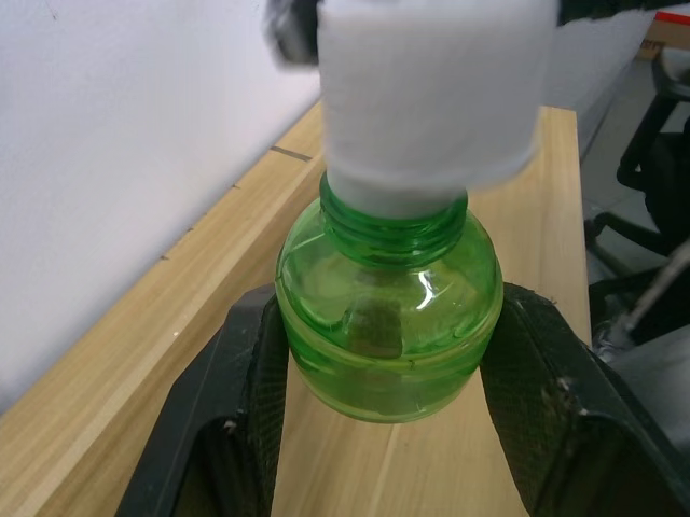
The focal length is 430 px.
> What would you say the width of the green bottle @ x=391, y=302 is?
4.0 centimeters
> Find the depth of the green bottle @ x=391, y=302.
6.8 centimeters
